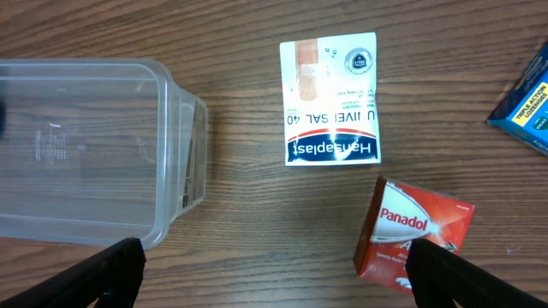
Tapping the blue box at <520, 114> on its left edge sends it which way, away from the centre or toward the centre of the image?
away from the centre

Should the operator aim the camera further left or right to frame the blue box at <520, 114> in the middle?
right

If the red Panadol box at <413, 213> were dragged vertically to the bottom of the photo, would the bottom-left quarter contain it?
no

